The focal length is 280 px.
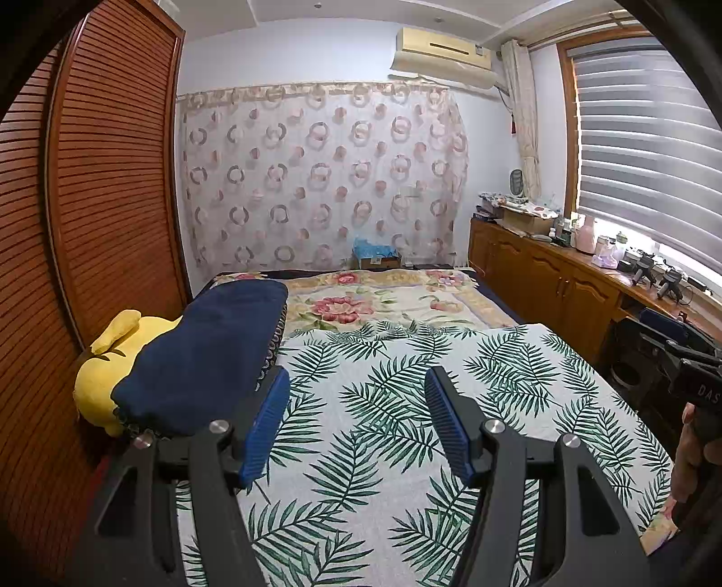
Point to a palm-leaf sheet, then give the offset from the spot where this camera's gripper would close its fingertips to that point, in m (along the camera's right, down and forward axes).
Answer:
(406, 388), offset (0.072, 0.095, 0.258)

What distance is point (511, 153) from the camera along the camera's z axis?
1.964 m

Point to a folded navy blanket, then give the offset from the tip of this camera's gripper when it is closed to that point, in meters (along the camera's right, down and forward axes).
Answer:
(203, 356), offset (-0.187, 0.034, 0.164)

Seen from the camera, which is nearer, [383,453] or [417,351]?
[383,453]

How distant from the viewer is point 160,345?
0.910ft

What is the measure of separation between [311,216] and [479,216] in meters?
1.399

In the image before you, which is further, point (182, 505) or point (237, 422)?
point (182, 505)

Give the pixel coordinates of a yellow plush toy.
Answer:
(97,375)

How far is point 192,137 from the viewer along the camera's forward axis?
1.570m

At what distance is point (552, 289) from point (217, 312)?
5.645 ft

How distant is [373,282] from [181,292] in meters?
0.968

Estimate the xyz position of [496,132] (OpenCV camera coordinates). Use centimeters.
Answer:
(123.3, -148.3, 189.7)

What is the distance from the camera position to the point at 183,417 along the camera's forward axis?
21.2cm

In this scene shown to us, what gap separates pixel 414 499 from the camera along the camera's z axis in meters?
0.228

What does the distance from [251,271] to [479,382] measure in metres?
2.039

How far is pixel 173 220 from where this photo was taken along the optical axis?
1.005 meters

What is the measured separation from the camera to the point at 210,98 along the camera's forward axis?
146.3cm

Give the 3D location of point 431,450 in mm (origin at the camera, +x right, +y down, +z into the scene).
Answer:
(88, 179, 287)

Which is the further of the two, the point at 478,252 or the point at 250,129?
the point at 478,252

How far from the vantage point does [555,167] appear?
5.042ft
